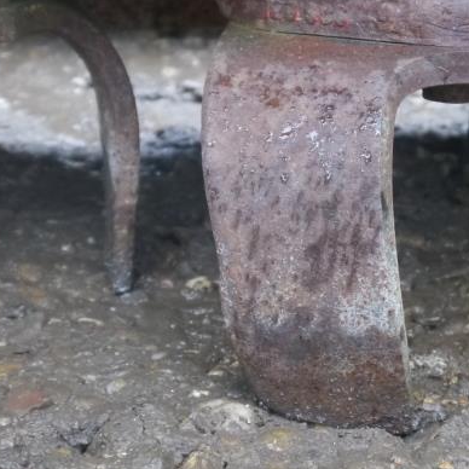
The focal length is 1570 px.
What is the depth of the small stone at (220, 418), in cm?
57.4
